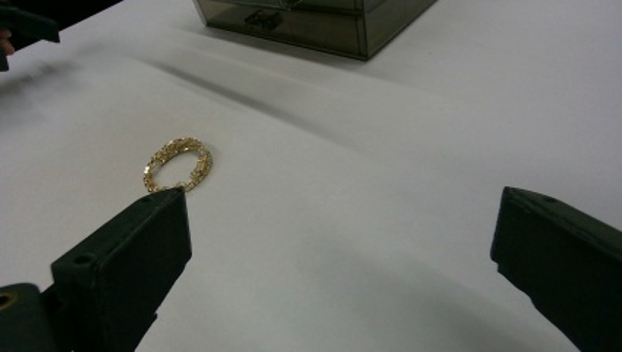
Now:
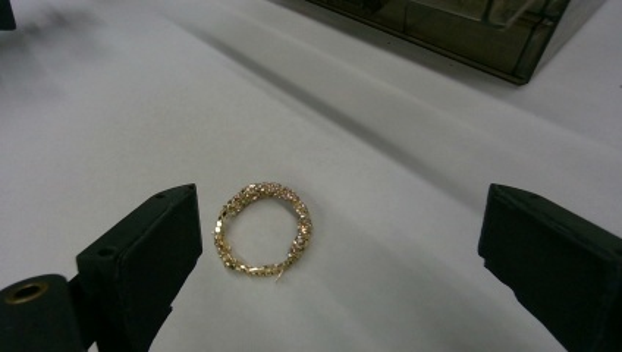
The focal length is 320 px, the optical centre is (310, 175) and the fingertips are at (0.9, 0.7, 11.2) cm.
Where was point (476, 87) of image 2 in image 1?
[338, 67]
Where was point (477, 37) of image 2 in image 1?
[334, 34]
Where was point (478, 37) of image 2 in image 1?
[335, 34]
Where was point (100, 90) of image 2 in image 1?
[75, 109]
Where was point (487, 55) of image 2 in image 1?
[342, 44]
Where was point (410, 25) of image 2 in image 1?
[296, 35]
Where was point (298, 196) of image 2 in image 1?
[204, 145]
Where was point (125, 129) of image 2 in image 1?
[91, 130]
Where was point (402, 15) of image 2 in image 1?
[289, 29]
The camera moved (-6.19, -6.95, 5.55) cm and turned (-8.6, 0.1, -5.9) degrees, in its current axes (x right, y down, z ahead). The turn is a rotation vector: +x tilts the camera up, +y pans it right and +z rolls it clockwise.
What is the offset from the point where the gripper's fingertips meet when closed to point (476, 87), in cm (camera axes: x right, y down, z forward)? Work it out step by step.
Match in image 1: (338, 67)
Lens distortion: small
Corrected for the turn = (338, 67) rotated by (8.6, -0.1, 5.9) degrees = (353, 14)
Parallax in x = 353 − 476 = -123 px
Pixels from centre = 353 − 310 = 43 px
Depth = (focal length × move right − pixels from centre × move ahead) ÷ parallax = (320 × (-6.19) − 43 × 5.55) ÷ (-123) = (-1980.8 − 238.65) ÷ (-123) = -2219.45 ÷ (-123) = 18.0 cm
Right of the camera = (x − centre x) × depth ÷ focal length = (476 − 310) × 18.0 ÷ 320 = 9.3 cm
Down from the camera = (y − centre y) × depth ÷ focal length = (87 − 175) × 18.0 ÷ 320 = -5.0 cm
Offset = (right, down, depth) − fingertips = (9.3, -5.0, 18.0) − (0.9, 0.7, 11.2) = (8.4, -5.7, 6.8) cm
Between the fingers? no
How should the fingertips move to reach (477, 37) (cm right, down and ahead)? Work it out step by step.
Match in image 1: (334, 34)
Lens distortion: small
Corrected for the turn = (334, 34) rotated by (8.6, -0.1, 5.9) degrees = (354, -24)
Parallax in x = 354 − 477 = -123 px
Pixels from centre = 354 − 310 = 44 px
Depth = (focal length × move right − pixels from centre × move ahead) ÷ parallax = (320 × (-6.19) − 44 × 5.55) ÷ (-123) = (-1980.8 − 244.2) ÷ (-123) = -2225 ÷ (-123) = 18.1 cm
Right of the camera ≈ 9.6 cm
Down from the camera ≈ -7.9 cm
Offset = (right, down, depth) − fingertips = (9.6, -7.9, 18.1) − (0.9, 0.7, 11.2) = (8.7, -8.6, 6.9) cm
Between the fingers? no
